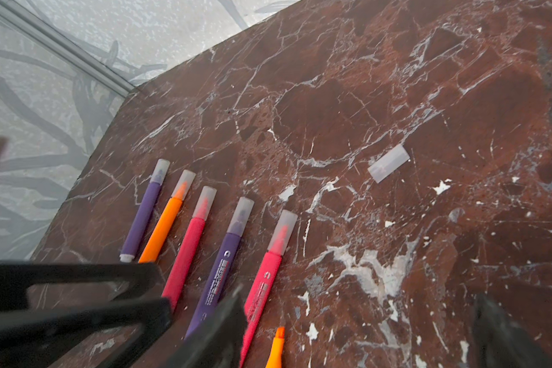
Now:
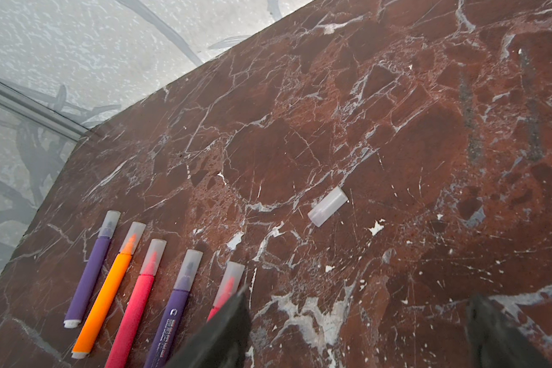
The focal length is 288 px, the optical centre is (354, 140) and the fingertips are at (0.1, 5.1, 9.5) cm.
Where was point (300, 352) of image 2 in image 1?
[359, 300]
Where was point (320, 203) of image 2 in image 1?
[378, 161]
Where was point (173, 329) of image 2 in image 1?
[226, 269]
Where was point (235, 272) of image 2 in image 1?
[288, 221]
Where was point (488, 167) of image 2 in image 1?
out of view
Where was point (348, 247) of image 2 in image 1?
[410, 204]
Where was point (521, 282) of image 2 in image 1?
out of view
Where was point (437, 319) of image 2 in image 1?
[512, 279]
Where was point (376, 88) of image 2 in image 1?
[439, 50]
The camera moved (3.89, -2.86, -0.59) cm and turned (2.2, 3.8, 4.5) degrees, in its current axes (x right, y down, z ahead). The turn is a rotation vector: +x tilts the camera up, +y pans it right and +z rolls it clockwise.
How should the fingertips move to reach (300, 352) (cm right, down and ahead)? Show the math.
In image 1: (359, 300)
Lens distortion: small
With the camera's turn undone = (359, 300) rotated by (-2.2, -3.8, -4.5) degrees = (353, 315)
Shift in x = 353 - 300 = 53 px
Pixels from centre = 353 - 354 = -1 px
Depth = (focal length · move right - pixels from centre · move ahead) / shift = (288 · 3.89 - (-1) · (-0.59)) / 53 = (1120.32 - 0.59) / 53 = 1119.73 / 53 = 21.1 cm
Right of the camera ≈ -4.0 cm
Down from the camera ≈ 14.4 cm
From the fingertips = (right, down, depth) - fingertips = (-4.0, 14.4, 21.1) - (0.1, 5.1, 9.5) = (-4.1, 9.3, 11.6) cm
Would closing now pinch that exact spot? no
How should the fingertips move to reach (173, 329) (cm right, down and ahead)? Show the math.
In image 1: (226, 269)
Lens distortion: small
With the camera's turn undone = (226, 269) rotated by (-2.2, -3.8, -4.5) degrees = (211, 298)
Shift in x = 211 - 173 = 38 px
Pixels from centre = 211 - 354 = -143 px
Depth = (focal length · move right - pixels from centre · move ahead) / shift = (288 · 3.89 - (-143) · (-0.59)) / 38 = (1120.32 - 84.37) / 38 = 1035.95 / 38 = 27.3 cm
Right of the camera ≈ -17.2 cm
Down from the camera ≈ 16.7 cm
From the fingertips = (right, down, depth) - fingertips = (-17.2, 16.7, 27.3) - (0.1, 5.1, 9.5) = (-17.3, 11.6, 17.8) cm
Would closing now pinch that exact spot? no
